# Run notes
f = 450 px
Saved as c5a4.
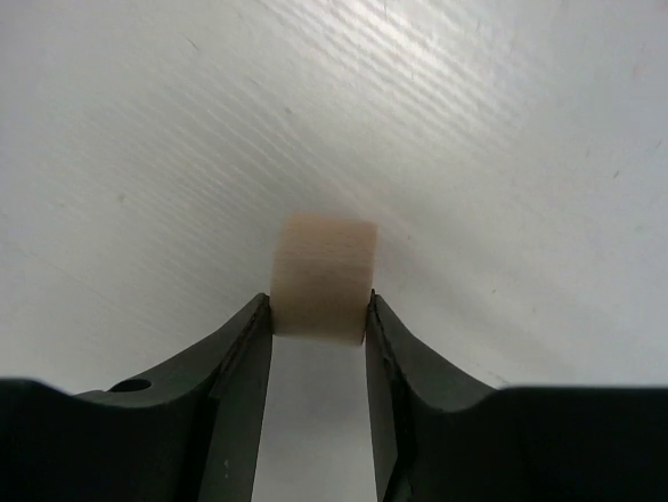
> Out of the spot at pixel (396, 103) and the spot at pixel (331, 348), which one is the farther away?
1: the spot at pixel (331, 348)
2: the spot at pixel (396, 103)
1
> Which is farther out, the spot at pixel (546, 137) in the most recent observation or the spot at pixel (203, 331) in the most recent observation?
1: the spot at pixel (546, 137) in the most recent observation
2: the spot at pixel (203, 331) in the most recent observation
2
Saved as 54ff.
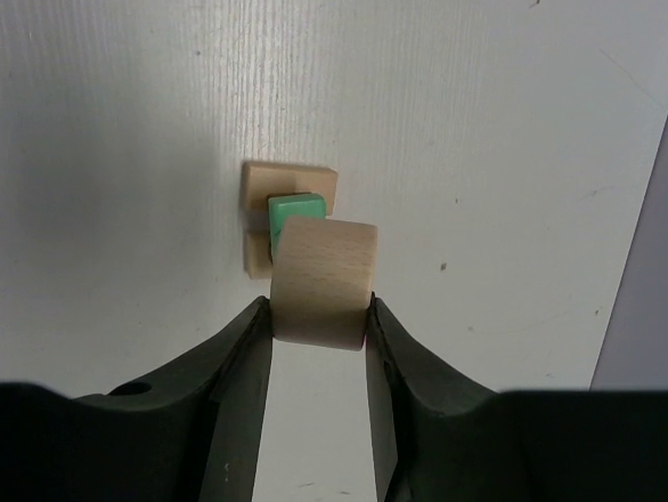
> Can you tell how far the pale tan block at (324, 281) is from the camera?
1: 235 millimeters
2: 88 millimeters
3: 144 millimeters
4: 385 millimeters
3
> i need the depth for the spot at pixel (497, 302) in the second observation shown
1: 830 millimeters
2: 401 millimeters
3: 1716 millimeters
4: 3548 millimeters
2
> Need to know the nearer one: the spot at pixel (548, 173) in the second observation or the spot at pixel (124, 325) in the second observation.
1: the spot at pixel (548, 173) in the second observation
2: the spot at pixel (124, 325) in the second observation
2
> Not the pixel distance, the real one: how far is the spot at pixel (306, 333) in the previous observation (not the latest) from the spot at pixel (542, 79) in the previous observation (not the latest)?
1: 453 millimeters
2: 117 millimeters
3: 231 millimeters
2
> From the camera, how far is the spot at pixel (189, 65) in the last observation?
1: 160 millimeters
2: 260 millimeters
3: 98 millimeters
2
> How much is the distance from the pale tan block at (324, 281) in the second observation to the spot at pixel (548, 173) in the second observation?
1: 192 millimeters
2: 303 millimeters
2
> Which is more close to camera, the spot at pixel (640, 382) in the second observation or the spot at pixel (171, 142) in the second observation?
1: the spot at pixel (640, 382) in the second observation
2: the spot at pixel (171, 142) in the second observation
2
